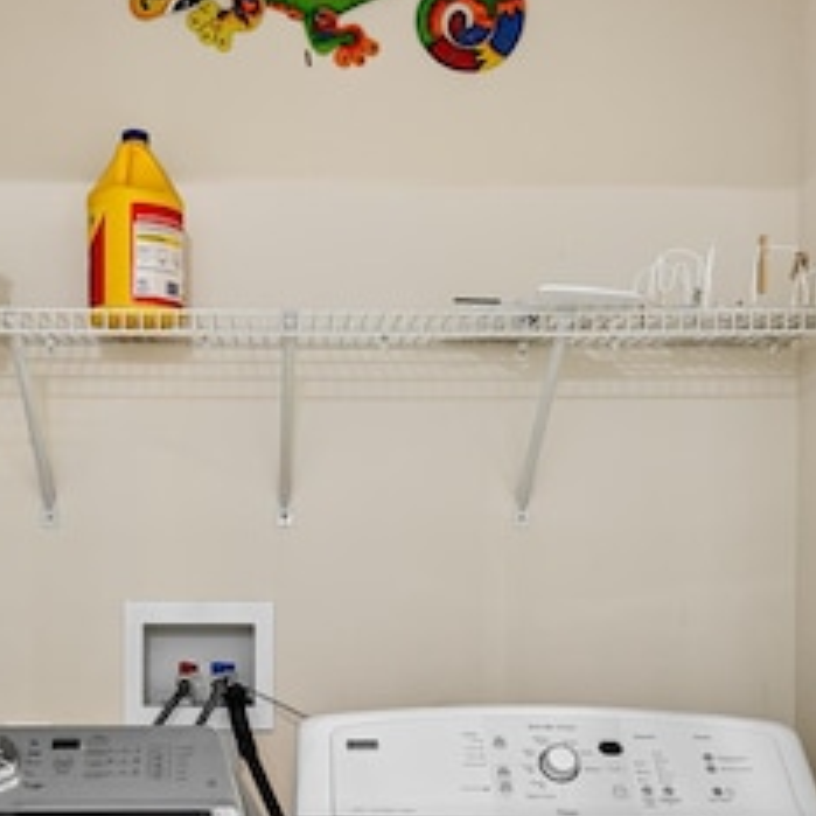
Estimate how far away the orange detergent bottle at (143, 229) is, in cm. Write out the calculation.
Edge pixels: (135, 128), (137, 329)
Real size ≈ 32.0 cm
Size in pixels = √((137 − 135)² + (329 − 128)²) = 201 px
Focal length ≈ 1190 px
Distance = focal length × real size / size in pixels = 1190 × 32.0 / 201 = 189.5 cm
